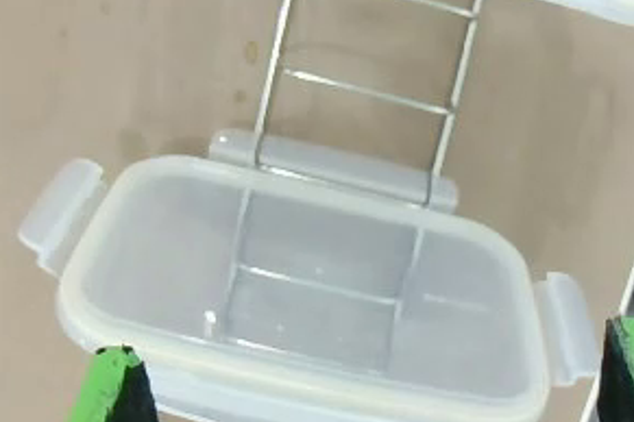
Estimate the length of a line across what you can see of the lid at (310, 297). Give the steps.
True span ≈ 18.5 cm
Edges: (77, 245), (542, 350)
Span in the image = √((542 - 77)² + (350 - 245)²) = 477 px
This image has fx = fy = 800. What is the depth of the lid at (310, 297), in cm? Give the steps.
Depth = focal length × true span / span in the image = 800 × 18.5 / 477 = 31.0 cm
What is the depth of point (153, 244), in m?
0.302
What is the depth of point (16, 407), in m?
0.420
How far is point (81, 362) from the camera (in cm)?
41.6
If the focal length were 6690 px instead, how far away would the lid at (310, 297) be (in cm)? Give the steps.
Depth = focal length × true span / span in the image = 6690 × 18.5 / 477 = 259.5 cm
